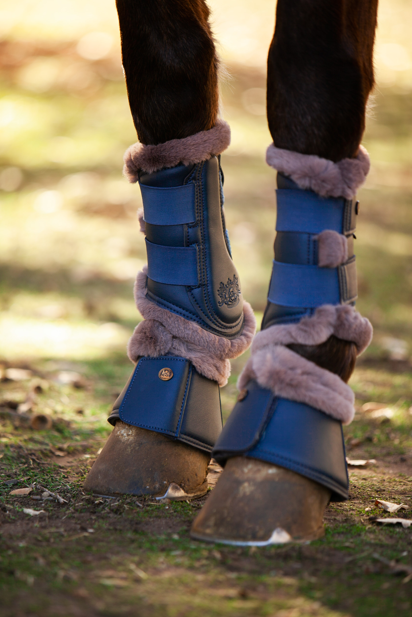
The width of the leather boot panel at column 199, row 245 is 8.9 centimetres.
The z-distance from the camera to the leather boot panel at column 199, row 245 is 98.9 centimetres.
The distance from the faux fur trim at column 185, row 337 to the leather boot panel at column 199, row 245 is 10.2 centimetres.
